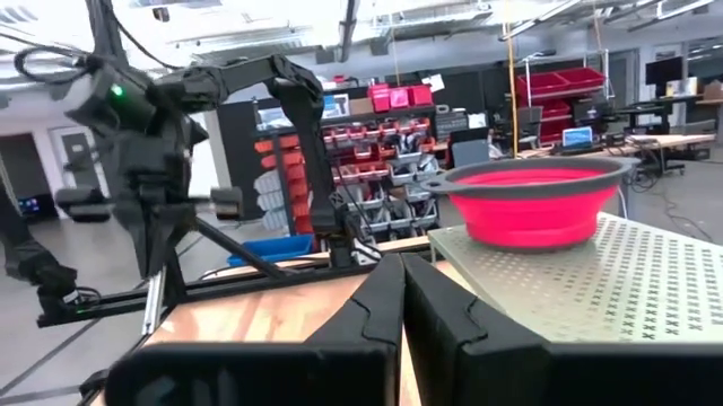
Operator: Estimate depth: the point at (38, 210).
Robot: roughly 4811 millimeters
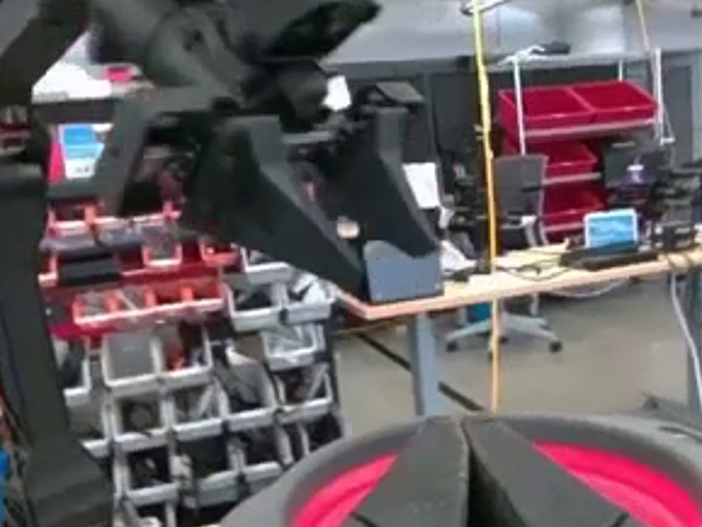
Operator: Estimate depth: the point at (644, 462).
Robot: roughly 378 millimeters
